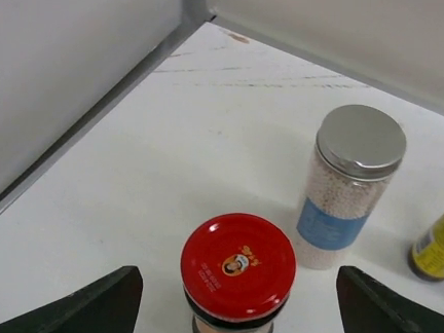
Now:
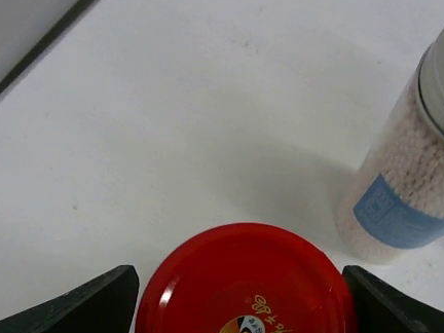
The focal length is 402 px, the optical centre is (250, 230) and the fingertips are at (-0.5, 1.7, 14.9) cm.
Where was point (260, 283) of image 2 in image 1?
[246, 240]
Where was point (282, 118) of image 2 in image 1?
[244, 179]
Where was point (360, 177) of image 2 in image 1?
[298, 209]
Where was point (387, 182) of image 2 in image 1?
[311, 200]
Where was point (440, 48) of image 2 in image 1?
[325, 128]
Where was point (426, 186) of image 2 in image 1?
[331, 199]
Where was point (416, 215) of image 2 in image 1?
[330, 218]
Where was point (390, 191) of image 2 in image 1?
[313, 206]
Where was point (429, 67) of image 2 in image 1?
[321, 137]
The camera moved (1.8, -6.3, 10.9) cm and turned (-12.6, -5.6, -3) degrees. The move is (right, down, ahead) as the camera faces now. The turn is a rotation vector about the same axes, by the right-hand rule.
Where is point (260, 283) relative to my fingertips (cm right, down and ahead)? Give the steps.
Same point in image 1: (246, 240)
Lens distortion: small
With the camera's turn undone = (246, 240) rotated by (12.6, 5.6, 3) degrees = (288, 151)
Parallax in y = 151 - 283 = -132 px
Pixels from centre = 151 - 230 = -79 px
Depth = (focal length * move down - pixels from centre * move ahead) / parallax = (402 * (-6.3) - (-79) * 10.9) / (-132) = (-2532.6 - (-861.1)) / (-132) = -1671.5 / (-132) = 12.7 cm
Right of the camera = (x - centre x) * depth / focal length = (260 - 250) * 12.7 / 402 = 0.3 cm
Down from the camera = (y - centre y) * depth / focal length = (283 - 230) * 12.7 / 402 = 1.7 cm
From the fingertips = (right, down, depth) - fingertips = (0.3, 1.7, 12.7) - (-0.5, 1.7, 14.9) = (0.8, 0.0, -2.2) cm
Between the fingers? maybe
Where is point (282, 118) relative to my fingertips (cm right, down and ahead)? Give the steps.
Same point in image 1: (244, 179)
Lens distortion: small
With the camera's turn undone = (244, 179) rotated by (12.6, 5.6, 3) degrees = (290, 85)
Parallax in y = 85 - 118 = -33 px
Pixels from centre = 85 - 230 = -145 px
Depth = (focal length * move down - pixels from centre * move ahead) / parallax = (402 * (-6.3) - (-145) * 10.9) / (-33) = (-2532.6 - (-1580.5)) / (-33) = -952.1 / (-33) = 28.9 cm
Right of the camera = (x - centre x) * depth / focal length = (282 - 250) * 28.9 / 402 = 2.3 cm
Down from the camera = (y - centre y) * depth / focal length = (118 - 230) * 28.9 / 402 = -8.1 cm
From the fingertips = (right, down, depth) - fingertips = (2.3, -8.1, 28.9) - (-0.5, 1.7, 14.9) = (2.8, -9.8, 14.0) cm
Between the fingers? no
